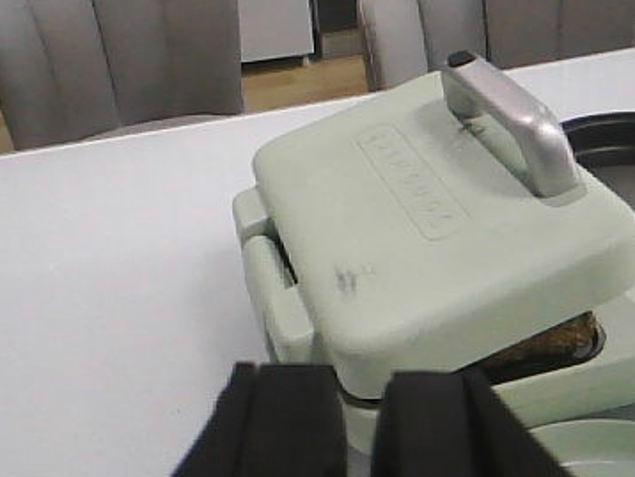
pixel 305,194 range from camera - 524 millimetres
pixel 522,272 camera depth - 404 millimetres
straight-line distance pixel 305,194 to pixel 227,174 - 299 millimetres
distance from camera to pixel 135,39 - 1731 millimetres
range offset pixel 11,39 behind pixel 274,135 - 684 millimetres
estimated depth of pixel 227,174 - 811 millimetres
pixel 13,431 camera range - 522 millimetres
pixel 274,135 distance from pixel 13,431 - 440 millimetres
